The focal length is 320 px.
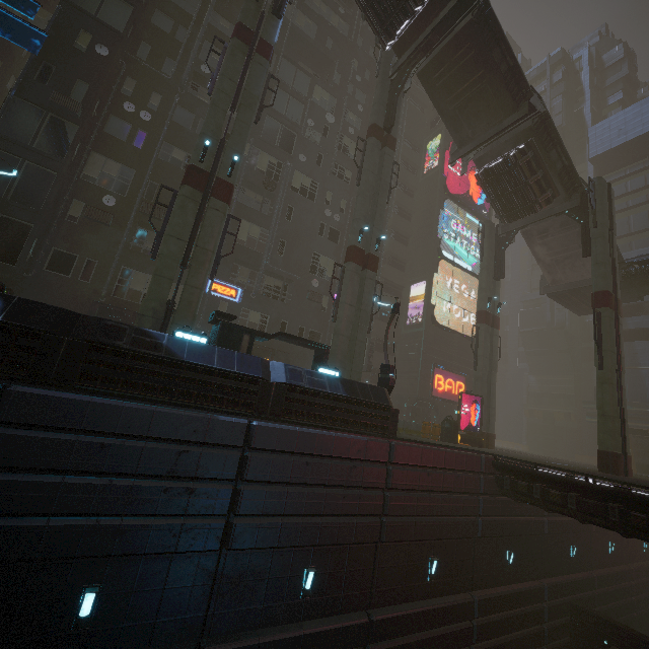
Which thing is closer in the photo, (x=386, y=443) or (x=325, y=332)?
(x=386, y=443)

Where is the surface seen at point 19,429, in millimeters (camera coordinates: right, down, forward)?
(-7102, 2446, 7562)

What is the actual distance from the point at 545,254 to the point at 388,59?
62.7ft

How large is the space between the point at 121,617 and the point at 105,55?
1012 inches

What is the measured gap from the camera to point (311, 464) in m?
11.1

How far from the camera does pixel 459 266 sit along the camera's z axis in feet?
110

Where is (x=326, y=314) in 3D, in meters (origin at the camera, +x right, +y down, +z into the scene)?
(0.12, -0.76, 25.61)

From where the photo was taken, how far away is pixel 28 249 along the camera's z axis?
1569 centimetres

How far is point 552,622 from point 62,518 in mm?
23616

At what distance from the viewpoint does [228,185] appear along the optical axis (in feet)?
50.6

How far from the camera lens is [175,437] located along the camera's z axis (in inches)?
357

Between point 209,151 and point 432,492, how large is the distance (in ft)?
60.5

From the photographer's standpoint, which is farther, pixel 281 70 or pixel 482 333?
pixel 281 70

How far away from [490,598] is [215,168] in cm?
2389

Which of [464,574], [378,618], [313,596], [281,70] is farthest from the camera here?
[281,70]

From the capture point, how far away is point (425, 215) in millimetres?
34406

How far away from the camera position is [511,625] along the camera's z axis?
15375mm

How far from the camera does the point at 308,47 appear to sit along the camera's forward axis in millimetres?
28859

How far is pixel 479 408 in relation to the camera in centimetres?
2214

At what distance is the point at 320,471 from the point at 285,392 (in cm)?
295

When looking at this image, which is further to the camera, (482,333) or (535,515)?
(482,333)

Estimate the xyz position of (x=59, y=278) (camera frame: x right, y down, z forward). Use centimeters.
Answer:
(-1402, -244, 1716)

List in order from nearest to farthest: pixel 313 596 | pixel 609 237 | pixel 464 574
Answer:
pixel 313 596 → pixel 464 574 → pixel 609 237
